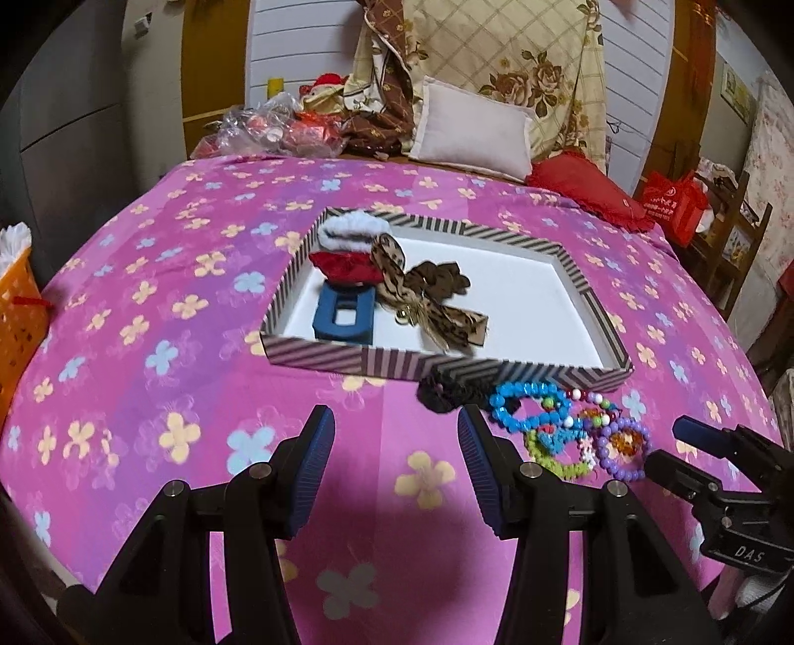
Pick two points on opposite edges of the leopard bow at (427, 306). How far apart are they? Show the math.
True span ≈ 11.7 cm
Endpoints: (372, 260), (472, 344)
Apparent span = sqrt((472 - 372)^2 + (344 - 260)^2) = 131 px
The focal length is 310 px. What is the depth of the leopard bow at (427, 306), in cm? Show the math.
Distance from the camera = focal length * true span / apparent span = 310 * 11.7 / 131 = 27.7 cm
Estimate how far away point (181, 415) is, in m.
0.191
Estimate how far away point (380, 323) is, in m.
0.280
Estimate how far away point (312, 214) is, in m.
0.432
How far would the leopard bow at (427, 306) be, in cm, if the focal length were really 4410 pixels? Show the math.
Distance from the camera = focal length * true span / apparent span = 4410 * 11.7 / 131 = 393.9 cm
